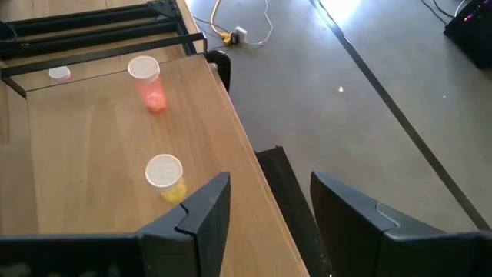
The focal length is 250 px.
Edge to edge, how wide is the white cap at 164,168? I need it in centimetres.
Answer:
Probably around 2.7 cm.
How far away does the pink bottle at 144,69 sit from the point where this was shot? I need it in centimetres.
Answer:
Estimated at 22.1 cm.
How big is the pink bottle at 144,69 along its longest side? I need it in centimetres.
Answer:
I'd say 6.0 cm.
